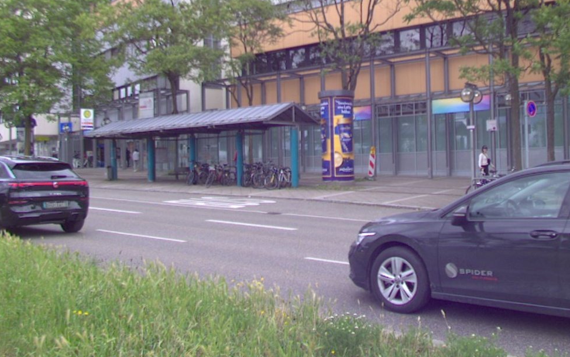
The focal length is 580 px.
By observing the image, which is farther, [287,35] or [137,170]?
[137,170]

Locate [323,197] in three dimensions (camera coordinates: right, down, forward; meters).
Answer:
(1.51, 0.68, 22.34)

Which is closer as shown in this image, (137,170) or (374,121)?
(374,121)

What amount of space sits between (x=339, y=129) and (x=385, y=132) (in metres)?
9.37

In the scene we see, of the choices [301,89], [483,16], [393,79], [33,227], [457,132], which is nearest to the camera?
[33,227]

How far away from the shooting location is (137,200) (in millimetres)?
23677

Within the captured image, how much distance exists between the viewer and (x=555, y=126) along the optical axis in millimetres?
22836

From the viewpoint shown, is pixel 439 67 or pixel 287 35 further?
pixel 287 35

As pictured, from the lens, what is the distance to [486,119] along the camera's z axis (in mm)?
26874

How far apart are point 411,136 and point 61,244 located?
24736 mm

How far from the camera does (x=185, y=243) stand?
36.0ft

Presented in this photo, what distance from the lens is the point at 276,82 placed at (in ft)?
126

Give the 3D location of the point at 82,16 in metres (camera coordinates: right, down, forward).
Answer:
(-14.21, -11.22, 42.22)

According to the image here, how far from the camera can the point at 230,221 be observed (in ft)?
51.6

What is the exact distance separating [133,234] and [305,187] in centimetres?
1475

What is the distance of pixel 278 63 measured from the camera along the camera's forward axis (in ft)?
150

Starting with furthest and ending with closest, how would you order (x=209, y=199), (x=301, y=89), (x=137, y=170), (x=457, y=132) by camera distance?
1. (x=137, y=170)
2. (x=301, y=89)
3. (x=457, y=132)
4. (x=209, y=199)

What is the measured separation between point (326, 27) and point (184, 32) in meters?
8.97

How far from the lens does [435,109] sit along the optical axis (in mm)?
28850

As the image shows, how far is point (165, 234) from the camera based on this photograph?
12.4 m

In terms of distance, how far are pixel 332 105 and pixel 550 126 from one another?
9077 millimetres

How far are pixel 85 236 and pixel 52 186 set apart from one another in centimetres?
160

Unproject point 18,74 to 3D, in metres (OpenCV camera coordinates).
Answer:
(-17.47, -6.71, 40.01)
